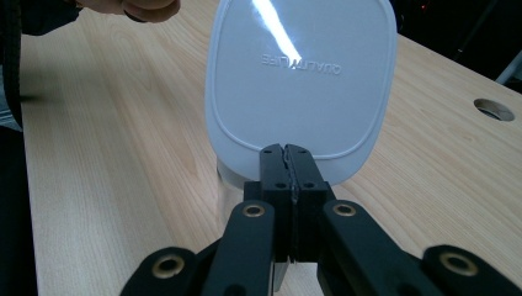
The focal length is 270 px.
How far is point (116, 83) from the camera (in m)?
0.324
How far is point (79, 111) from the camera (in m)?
0.283
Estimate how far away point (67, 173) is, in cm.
22.9
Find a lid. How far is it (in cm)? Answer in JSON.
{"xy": [302, 61], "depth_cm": 12.4}
